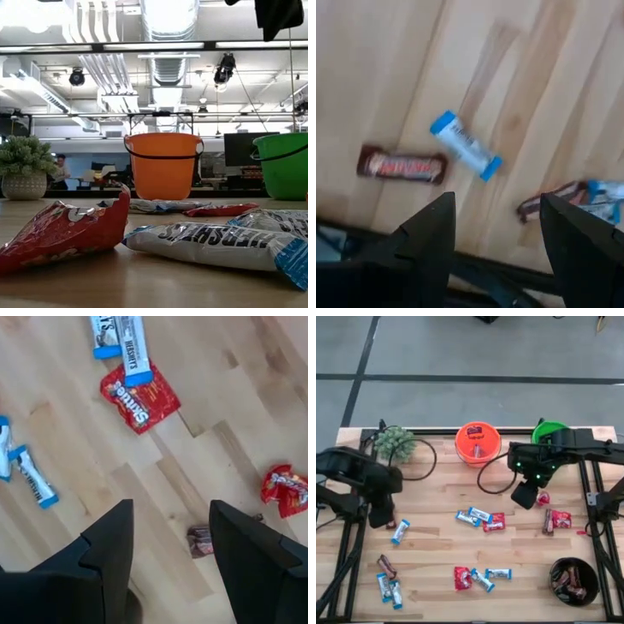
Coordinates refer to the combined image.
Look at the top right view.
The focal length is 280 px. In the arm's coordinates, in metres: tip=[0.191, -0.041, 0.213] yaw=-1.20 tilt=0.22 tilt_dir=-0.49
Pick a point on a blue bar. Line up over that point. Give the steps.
Blue bar: pixel (464, 147)
Spot straight below the gripper: (452, 136)
Error right in the picture ≈ 0.013 m
Error up in the picture ≈ -0.011 m
Picture right, in the arm's axes = (cos(yaw), sin(yaw)) = (cos(-1.20), sin(-1.20)) = (0.362, -0.932)
Picture up, in the arm's axes = (-sin(yaw), cos(yaw)) = (0.932, 0.362)
Move = error right · picture right + error up · picture up = 0.013 · (0.362, -0.932) + (-0.011) · (0.932, 0.362) = (-0.006, -0.016) m
Goal = tip + move = (0.191, -0.041) + (-0.006, -0.016) = (0.185, -0.057) m
Distance to move = √((-0.006)² + (-0.016)²) = 0.017 m
Lined up to begin with (within 0.02 m)? 0.017 < 0.02, so yes
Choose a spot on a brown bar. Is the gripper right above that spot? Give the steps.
Brown bar: pixel (403, 165)
Spot straight below the gripper: (452, 136)
Error right in the picture ≈ -0.056 m
Error up in the picture ≈ -0.030 m
Picture right, in the arm's axes = (cos(yaw), sin(yaw)) = (cos(-1.20), sin(-1.20)) = (0.362, -0.932)
Picture up, in the arm's axes = (-sin(yaw), cos(yaw)) = (0.932, 0.362)
Move = error right · picture right + error up · picture up = -0.056 · (0.362, -0.932) + (-0.030) · (0.932, 0.362) = (-0.048, 0.041) m
Goal = tip + move = (0.191, -0.041) + (-0.048, 0.041) = (0.143, 0.000) m
Distance to move = √((-0.048)² + 0.041²) = 0.063 m
Lined up (within 0.02 m)? 0.063 ≥ 0.02, so no
